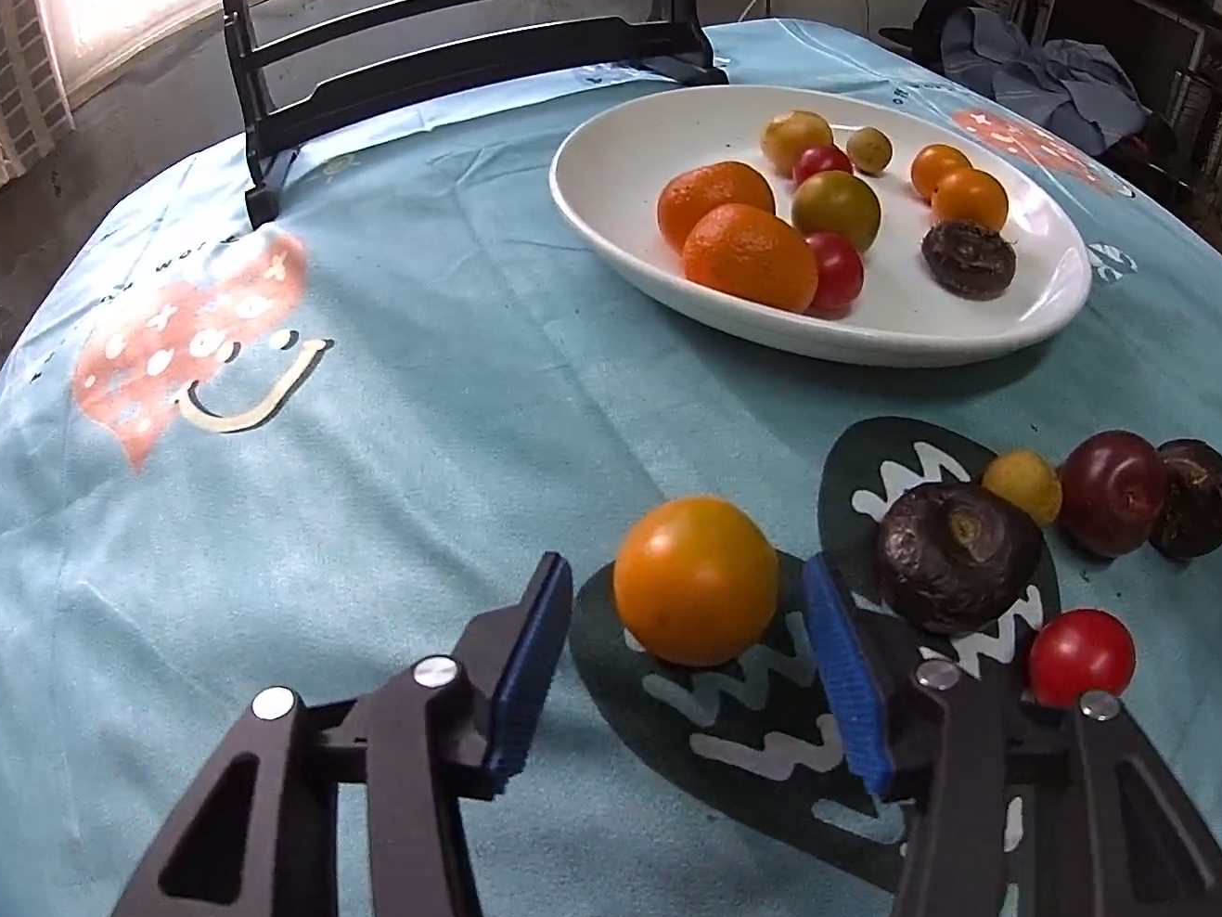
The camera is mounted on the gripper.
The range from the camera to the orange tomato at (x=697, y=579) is 11.7cm.
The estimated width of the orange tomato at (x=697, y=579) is 3.8cm.
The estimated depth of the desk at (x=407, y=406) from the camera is 18.1cm.
